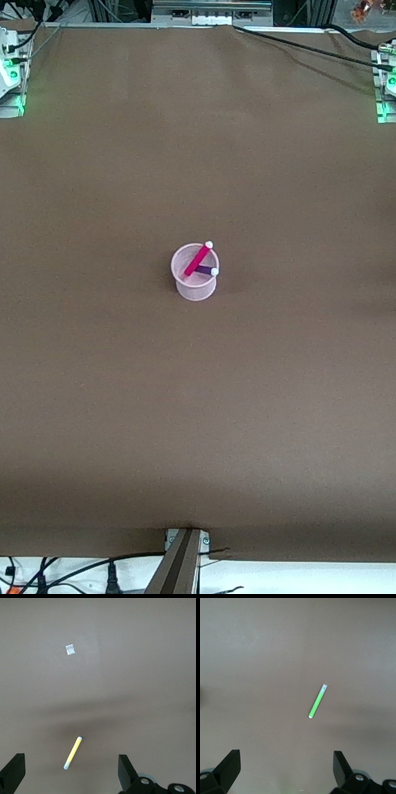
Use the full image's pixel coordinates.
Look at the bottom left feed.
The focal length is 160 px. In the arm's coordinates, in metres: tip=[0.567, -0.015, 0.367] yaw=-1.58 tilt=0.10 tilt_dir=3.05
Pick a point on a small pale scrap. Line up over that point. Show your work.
Small pale scrap: at (70, 650)
Spot straight below the gripper: (79, 695)
Gap right in the picture ~ -0.027 m
Gap up in the picture ~ 0.148 m
Picture right, in the arm's axes = (cos(yaw), sin(yaw)) = (cos(-1.58), sin(-1.58)) = (-0.009, -1.000)
Picture up, in the arm's axes = (-sin(yaw), cos(yaw)) = (1.000, -0.009)
Move = gap right * picture right + gap up * picture up = -0.027 * (-0.009, -1.000) + 0.148 * (1.000, -0.009) = (0.148, 0.026) m
Target = tip + move = (0.567, -0.015) + (0.148, 0.026) = (0.715, 0.011) m
Length of the move = sqrt(0.148**2 + 0.026**2) = 0.150 m
Lined up to begin with (within 0.02 m)? 0.150 >= 0.02, so no
